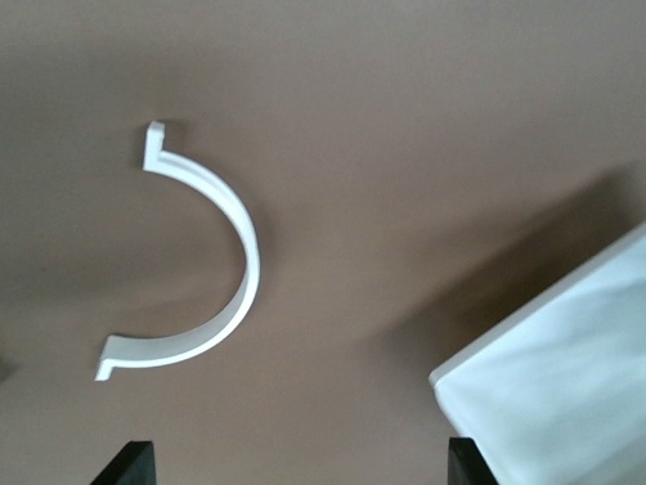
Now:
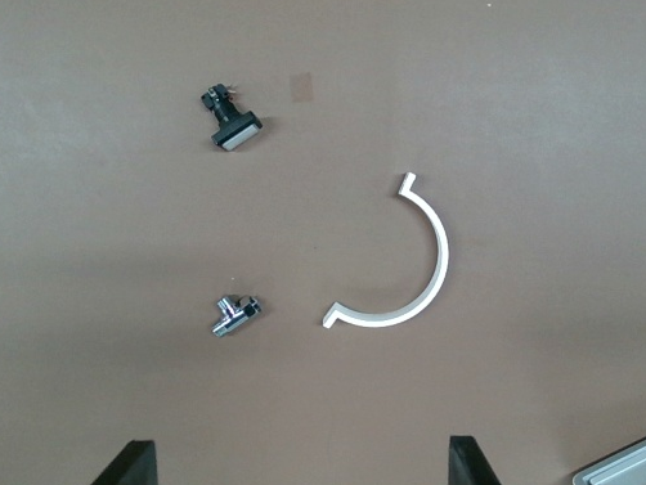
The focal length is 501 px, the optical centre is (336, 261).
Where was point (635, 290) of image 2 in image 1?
[532, 218]
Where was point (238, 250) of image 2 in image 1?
out of view
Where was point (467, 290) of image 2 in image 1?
[301, 272]
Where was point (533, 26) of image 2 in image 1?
out of view
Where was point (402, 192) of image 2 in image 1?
[149, 166]
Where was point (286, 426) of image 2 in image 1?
out of view
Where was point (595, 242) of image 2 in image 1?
[473, 167]
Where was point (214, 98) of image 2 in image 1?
out of view
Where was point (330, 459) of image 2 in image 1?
out of view
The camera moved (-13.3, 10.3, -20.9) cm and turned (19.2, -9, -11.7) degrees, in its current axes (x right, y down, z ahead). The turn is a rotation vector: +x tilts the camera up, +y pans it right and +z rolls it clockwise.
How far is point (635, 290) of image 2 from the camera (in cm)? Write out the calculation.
In image 1: (532, 218)
Lens distortion: small
Without the rotation = (532, 218) rotated by (-19.2, 9, 11.7) degrees = (628, 447)
Shift in y = 447 - 290 = 157 px
Pixels from centre = 447 - 261 = 186 px
Depth = (focal length * move down - pixels from centre * move ahead) / shift = (501 * 10.3 - 186 * (-20.9)) / 157 = (5160.3 - (-3887.4)) / 157 = 9047.7 / 157 = 57.6 cm
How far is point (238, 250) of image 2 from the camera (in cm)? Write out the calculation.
In image 1: out of view, so can't triangulate
Estimated depth ~ 56.5 cm
